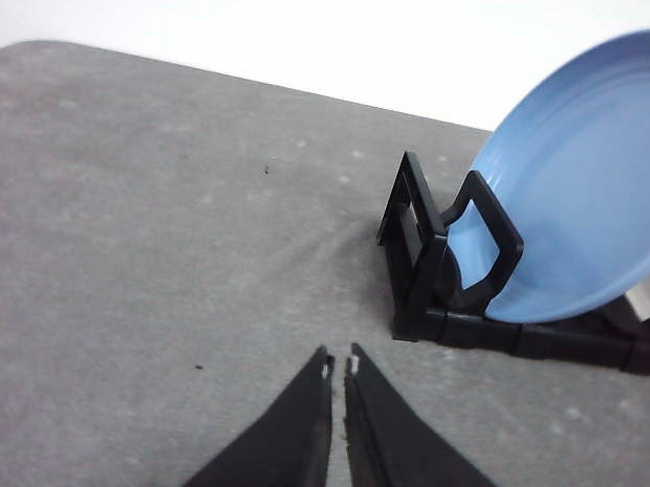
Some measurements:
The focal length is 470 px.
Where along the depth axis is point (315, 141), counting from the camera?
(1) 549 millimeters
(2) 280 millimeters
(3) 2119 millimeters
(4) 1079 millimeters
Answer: (1)
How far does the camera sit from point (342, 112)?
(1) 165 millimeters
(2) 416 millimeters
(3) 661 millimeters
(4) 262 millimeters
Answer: (3)
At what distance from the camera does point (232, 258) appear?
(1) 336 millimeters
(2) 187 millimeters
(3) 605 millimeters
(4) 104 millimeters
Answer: (1)
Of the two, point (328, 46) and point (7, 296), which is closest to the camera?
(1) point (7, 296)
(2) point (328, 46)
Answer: (1)
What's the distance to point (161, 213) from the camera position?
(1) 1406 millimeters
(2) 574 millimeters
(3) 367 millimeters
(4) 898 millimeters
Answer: (3)
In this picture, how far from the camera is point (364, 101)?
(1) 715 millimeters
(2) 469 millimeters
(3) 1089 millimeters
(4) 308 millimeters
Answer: (1)
